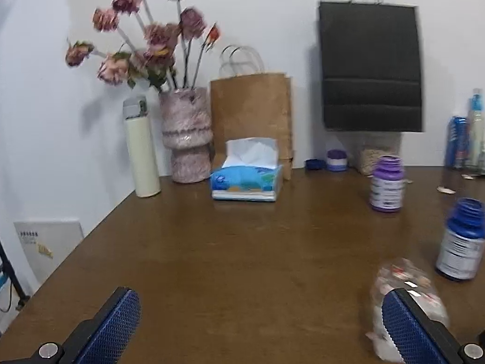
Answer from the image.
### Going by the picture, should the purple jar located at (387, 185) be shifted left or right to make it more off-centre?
Right

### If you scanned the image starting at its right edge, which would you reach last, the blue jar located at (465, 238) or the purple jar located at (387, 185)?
The purple jar

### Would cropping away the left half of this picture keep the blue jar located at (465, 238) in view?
Yes

